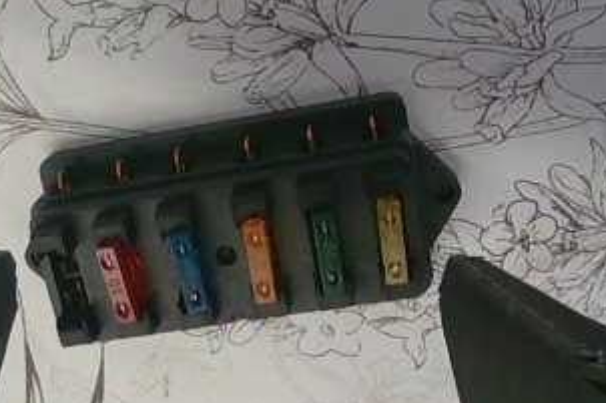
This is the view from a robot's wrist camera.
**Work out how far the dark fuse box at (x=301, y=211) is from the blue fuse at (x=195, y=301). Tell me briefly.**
Just about 3cm.

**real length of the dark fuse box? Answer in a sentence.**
I'd put the dark fuse box at 11cm.

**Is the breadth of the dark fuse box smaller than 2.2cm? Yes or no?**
no

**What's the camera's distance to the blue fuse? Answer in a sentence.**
The depth is 18cm.

